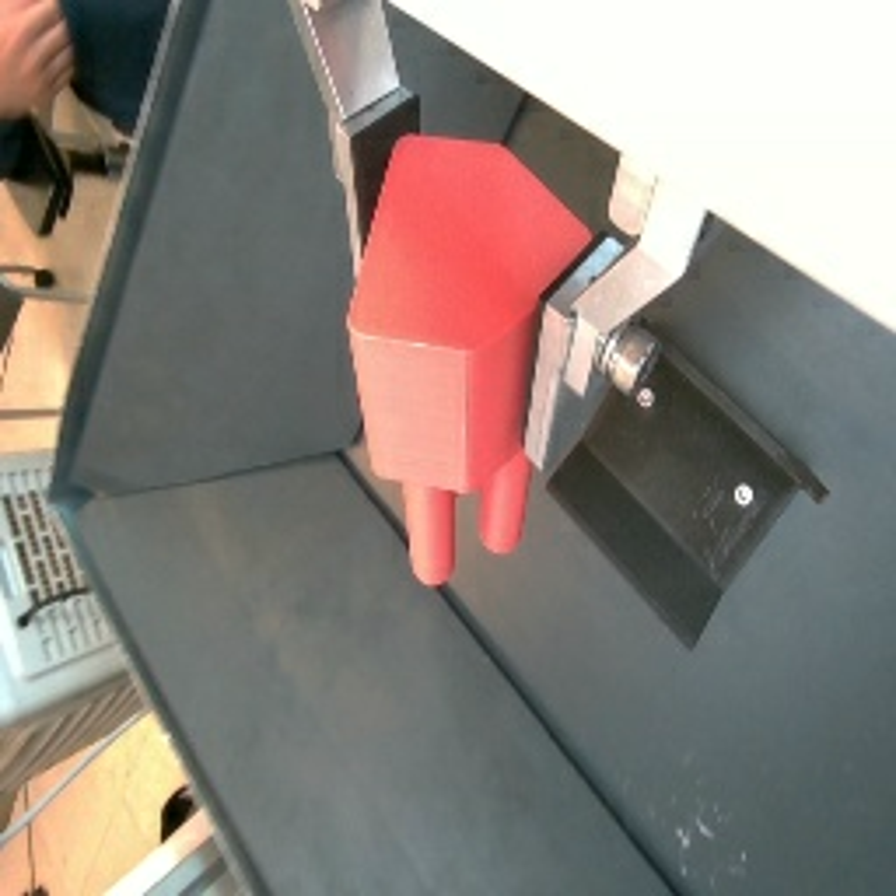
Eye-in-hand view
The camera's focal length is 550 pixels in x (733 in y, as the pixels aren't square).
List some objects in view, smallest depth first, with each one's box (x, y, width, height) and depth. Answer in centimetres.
1. black metal bracket: [550, 343, 276, 305]; 36.5 cm
2. white computer keyboard: [0, 466, 116, 213]; 82.5 cm

